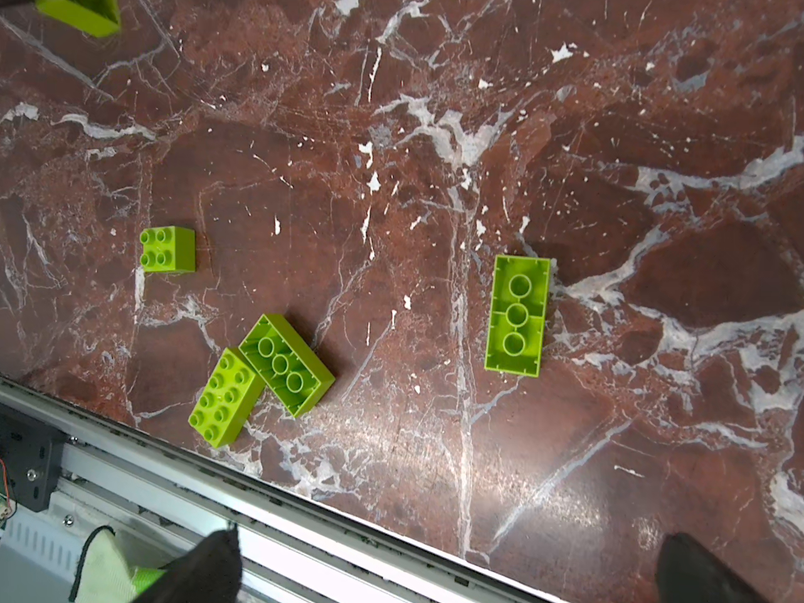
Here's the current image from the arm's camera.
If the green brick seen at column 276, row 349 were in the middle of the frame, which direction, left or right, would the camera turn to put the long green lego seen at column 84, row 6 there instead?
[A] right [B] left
B
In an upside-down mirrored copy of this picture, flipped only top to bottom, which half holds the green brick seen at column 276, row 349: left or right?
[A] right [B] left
B
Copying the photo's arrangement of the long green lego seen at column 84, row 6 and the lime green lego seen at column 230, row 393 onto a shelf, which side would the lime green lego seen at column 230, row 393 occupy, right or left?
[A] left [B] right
B
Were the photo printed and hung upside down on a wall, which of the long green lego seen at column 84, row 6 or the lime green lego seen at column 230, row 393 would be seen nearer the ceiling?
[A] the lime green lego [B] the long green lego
A
